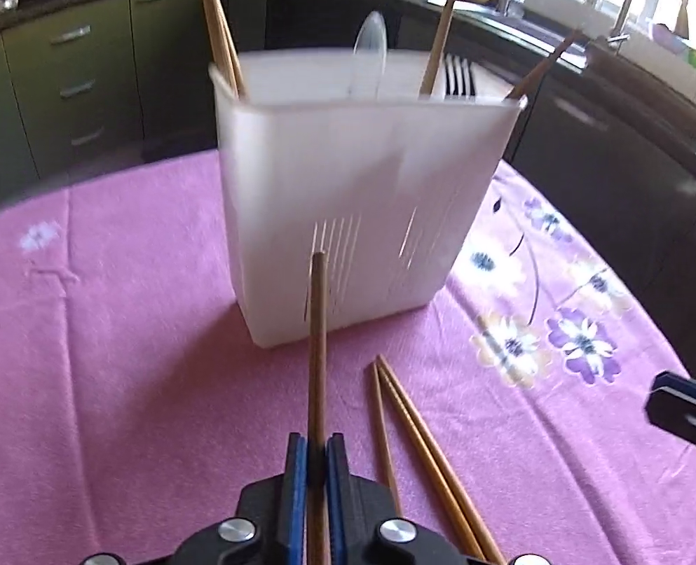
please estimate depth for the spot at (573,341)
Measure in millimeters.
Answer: Approximately 306 millimeters.
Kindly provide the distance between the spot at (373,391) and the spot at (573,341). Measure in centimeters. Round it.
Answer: That's roughly 17 centimeters.
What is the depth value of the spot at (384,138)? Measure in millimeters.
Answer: That's 173 millimeters.
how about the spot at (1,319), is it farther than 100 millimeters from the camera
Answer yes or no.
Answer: Yes.
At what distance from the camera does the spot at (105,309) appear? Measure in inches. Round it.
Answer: Roughly 10 inches from the viewpoint.
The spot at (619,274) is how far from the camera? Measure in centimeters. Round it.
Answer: Approximately 80 centimeters.
